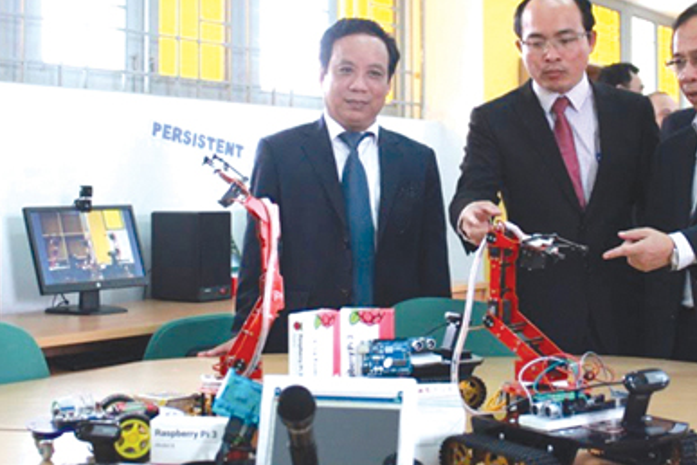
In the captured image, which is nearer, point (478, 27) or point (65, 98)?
point (65, 98)

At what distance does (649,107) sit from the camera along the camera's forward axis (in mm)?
2810

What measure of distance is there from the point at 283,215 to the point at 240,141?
228cm

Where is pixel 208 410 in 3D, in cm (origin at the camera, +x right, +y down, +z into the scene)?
(-24, 30, 176)

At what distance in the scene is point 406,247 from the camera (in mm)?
2929

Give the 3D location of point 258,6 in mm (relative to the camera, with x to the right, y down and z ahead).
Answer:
(-478, -1203, 5374)

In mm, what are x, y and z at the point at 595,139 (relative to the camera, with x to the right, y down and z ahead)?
(682, -256, 2746)

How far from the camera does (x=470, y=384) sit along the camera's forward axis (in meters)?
1.88

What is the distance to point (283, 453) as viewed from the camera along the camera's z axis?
1551 mm

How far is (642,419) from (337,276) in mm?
1366

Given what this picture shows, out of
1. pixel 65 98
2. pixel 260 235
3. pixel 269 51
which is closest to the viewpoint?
pixel 260 235

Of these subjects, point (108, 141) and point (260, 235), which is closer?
point (260, 235)

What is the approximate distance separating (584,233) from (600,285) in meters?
0.14

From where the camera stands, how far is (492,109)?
2820mm

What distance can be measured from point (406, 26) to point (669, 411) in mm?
4646

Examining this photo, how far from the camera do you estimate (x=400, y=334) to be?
9.17 ft

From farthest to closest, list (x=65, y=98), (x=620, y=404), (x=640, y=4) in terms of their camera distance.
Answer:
(x=640, y=4)
(x=65, y=98)
(x=620, y=404)

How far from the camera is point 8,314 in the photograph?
13.2 feet

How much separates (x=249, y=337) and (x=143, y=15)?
10.5 feet

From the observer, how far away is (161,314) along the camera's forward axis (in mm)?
4021

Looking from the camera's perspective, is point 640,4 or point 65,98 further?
point 640,4

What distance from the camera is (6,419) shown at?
2.09 m

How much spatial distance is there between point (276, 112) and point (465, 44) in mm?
1491
